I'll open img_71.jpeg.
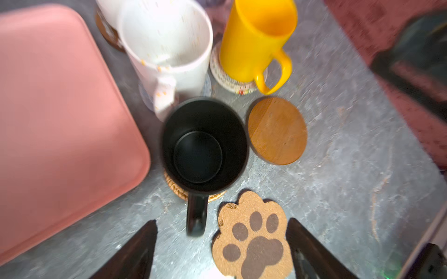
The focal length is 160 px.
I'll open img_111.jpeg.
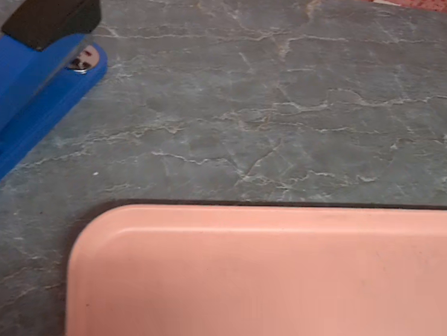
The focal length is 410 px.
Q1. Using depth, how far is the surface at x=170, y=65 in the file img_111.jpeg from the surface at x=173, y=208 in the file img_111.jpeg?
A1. It comes to 12.2cm.

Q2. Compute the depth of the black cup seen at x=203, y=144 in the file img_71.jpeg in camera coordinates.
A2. Around 22.7cm.

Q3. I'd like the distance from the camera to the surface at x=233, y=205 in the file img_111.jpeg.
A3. Around 24.6cm.

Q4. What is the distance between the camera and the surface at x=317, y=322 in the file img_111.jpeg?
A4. 21.4cm or so.

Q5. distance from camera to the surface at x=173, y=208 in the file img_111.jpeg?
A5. Depth: 21.9cm.

